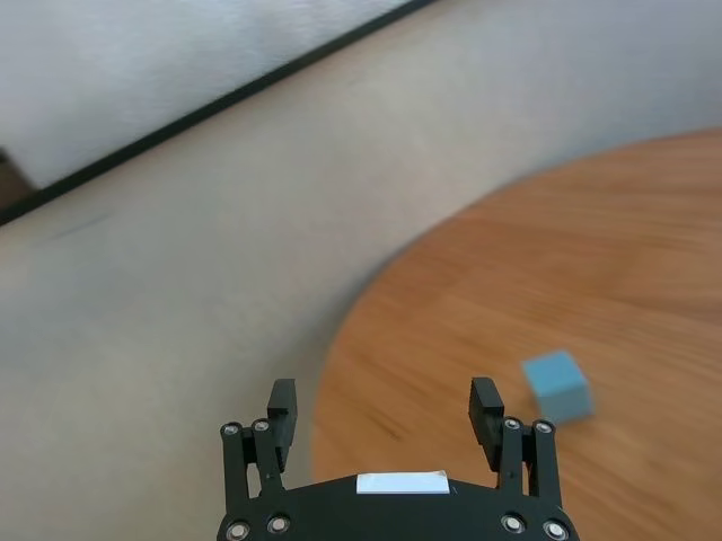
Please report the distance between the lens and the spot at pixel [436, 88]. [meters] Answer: 0.513 m
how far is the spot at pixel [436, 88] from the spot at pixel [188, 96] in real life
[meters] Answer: 0.274 m
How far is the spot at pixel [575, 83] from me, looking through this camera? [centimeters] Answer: 57.8 cm
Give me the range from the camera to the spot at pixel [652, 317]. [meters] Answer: 0.321 m
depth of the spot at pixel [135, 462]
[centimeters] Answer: 54.4 cm
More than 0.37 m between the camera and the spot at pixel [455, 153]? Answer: Yes
